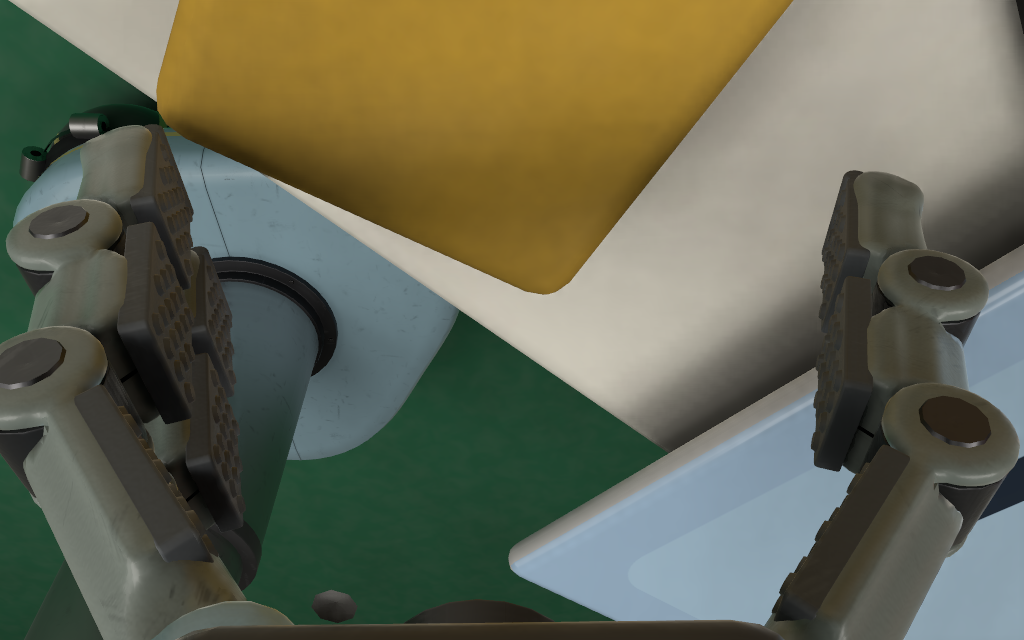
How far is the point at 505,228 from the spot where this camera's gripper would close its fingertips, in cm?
0.7

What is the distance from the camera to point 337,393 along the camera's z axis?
3.182 feet

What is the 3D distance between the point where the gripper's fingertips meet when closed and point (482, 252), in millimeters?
13

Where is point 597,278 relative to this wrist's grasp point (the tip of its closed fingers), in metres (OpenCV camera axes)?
(0.026, 0.006, 0.091)

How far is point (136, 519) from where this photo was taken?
0.232 ft

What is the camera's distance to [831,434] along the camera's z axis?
0.105m

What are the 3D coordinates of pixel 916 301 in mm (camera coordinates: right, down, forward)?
(58, -3, 109)

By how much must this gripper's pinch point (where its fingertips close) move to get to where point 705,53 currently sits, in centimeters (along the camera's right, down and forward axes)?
(3.2, -2.6, -1.7)

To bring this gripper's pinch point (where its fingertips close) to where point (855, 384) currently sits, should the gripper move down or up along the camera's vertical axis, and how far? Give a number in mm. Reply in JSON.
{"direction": "down", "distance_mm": 27}

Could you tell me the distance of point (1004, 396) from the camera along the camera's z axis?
0.227 m

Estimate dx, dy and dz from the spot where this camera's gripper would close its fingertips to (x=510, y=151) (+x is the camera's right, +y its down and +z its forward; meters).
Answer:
(-0.001, -0.012, -0.005)

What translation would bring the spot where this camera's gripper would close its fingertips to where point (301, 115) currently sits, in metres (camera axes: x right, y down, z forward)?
(-0.038, -0.017, -0.009)

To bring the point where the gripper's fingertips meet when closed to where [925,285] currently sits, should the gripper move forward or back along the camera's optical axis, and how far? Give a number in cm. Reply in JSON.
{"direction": "back", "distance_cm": 3.4}

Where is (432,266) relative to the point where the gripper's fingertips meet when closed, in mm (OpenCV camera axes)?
(-25, 3, 88)

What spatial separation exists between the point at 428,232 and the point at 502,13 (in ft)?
0.150

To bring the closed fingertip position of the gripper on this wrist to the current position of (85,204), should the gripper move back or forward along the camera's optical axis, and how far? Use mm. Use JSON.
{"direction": "back", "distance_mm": 34}

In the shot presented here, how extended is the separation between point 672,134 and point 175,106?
0.089m

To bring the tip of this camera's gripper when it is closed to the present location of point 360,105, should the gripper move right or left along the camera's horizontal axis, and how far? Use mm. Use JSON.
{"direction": "left", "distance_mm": 27}

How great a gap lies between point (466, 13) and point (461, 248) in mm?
47

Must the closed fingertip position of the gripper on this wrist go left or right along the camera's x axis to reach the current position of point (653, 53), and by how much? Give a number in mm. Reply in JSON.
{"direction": "right", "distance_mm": 23}
